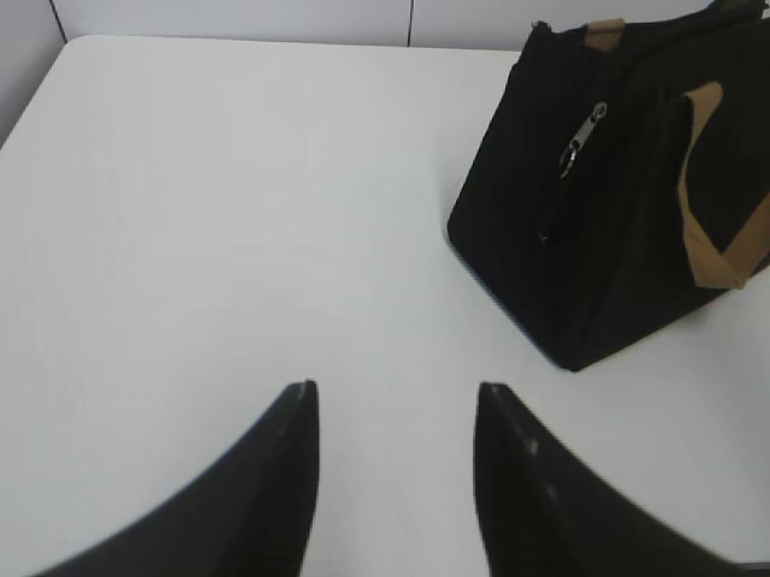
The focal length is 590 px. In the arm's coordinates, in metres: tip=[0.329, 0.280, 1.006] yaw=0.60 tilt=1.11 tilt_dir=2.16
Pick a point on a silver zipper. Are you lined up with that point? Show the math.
Silver zipper: at (581, 140)
Going straight down, the gripper lands: below the image
Offset right in the image ≈ 0.113 m
Offset up in the image ≈ 0.232 m
Image right, in the arm's axes = (cos(yaw), sin(yaw)) = (cos(0.60), sin(0.60)) = (0.825, 0.565)
Image up, in the arm's axes = (-sin(yaw), cos(yaw)) = (-0.565, 0.825)
Move = offset right · image right + offset up · image up = 0.113 · (0.825, 0.565) + 0.232 · (-0.565, 0.825) = (-0.038, 0.255) m
Goal = tip + move = (0.329, 0.280) + (-0.038, 0.255) = (0.291, 0.535) m
Length of the move = √((-0.038)² + 0.255²) = 0.258 m
Lined up (within 0.02 m)? 0.258 ≥ 0.02, so no
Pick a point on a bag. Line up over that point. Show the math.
Bag: at (602, 227)
Going straight down, the gripper lands: below the image
Offset right in the image ≈ 0.128 m
Offset up in the image ≈ 0.196 m
Image right, in the arm's axes = (cos(yaw), sin(yaw)) = (cos(0.60), sin(0.60)) = (0.825, 0.565)
Image up, in the arm's axes = (-sin(yaw), cos(yaw)) = (-0.565, 0.825)
Move = offset right · image right + offset up · image up = 0.128 · (0.825, 0.565) + 0.196 · (-0.565, 0.825) = (-0.005, 0.234) m
Goal = tip + move = (0.329, 0.280) + (-0.005, 0.234) = (0.324, 0.514) m
Length of the move = √((-0.005)² + 0.234²) = 0.234 m
Lined up before moving (within 0.02 m)? 0.234 ≥ 0.02, so no
